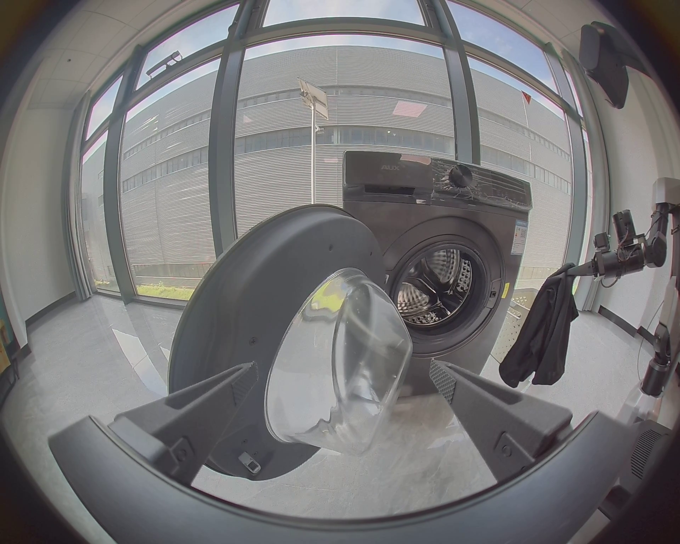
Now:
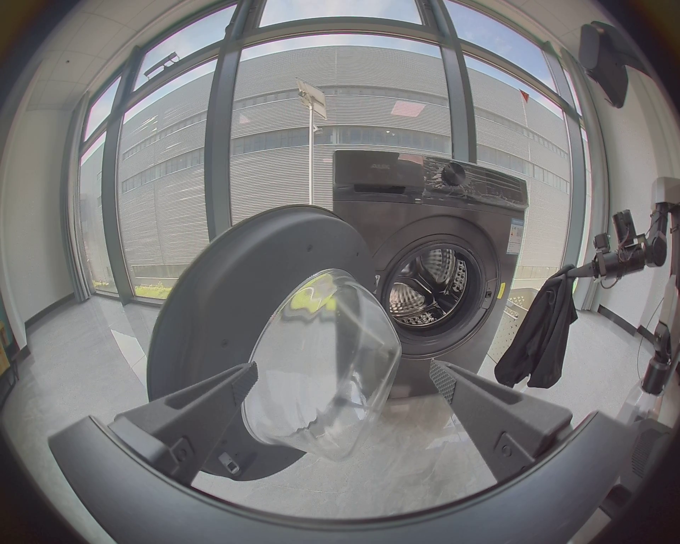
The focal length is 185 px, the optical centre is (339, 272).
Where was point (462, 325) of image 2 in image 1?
[467, 324]
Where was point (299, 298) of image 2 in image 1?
[321, 298]
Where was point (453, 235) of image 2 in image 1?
[459, 235]
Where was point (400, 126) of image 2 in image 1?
[405, 127]
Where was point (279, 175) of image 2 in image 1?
[283, 175]
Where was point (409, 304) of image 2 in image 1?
[413, 304]
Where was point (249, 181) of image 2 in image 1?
[250, 180]
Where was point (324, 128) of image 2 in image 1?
[325, 128]
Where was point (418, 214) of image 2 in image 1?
[427, 215]
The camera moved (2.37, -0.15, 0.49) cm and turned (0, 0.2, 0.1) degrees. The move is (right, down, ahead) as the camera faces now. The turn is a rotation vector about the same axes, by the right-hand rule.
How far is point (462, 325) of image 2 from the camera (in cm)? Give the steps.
Match in image 1: (467, 324)
Lens distortion: too large to triangulate
Estimated depth ≈ 53.0 cm
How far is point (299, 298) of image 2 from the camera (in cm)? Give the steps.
Match in image 1: (321, 298)
Lens distortion: small
With the camera's turn undone = (321, 298) rotated by (0, -0.2, -0.1) degrees = (320, 298)
Disparity in x = 320 - 299 = 21 px
Pixels from centre = 320 - 339 = -19 px
Depth = (focal length · move right - pixels from centre · move ahead) / disparity = (185 · 2.37 - (-19) · 0.49) / 21 = (438.45 - (-9.31)) / 21 = 447.76 / 21 = 21.3 cm
